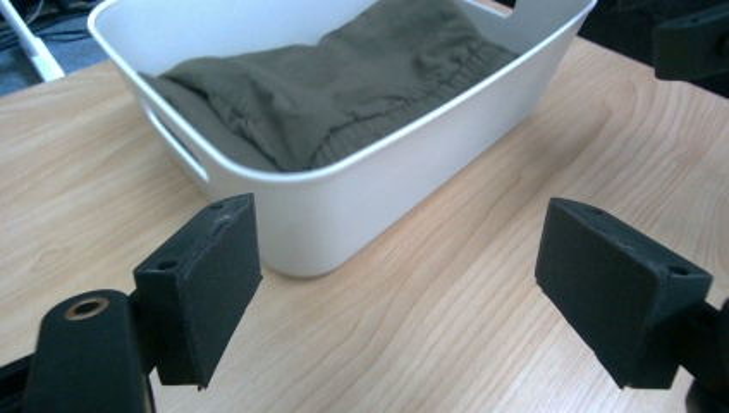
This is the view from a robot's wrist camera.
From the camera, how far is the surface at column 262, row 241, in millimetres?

Close to 187 millimetres.

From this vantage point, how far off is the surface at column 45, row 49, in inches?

Approximately 55.2 inches.

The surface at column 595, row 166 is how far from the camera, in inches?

Depth: 10.9 inches.

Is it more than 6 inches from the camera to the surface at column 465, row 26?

yep

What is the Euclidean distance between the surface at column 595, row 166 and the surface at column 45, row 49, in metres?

It's about 1.868 metres.

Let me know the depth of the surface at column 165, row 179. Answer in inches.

Estimated at 10.2 inches.

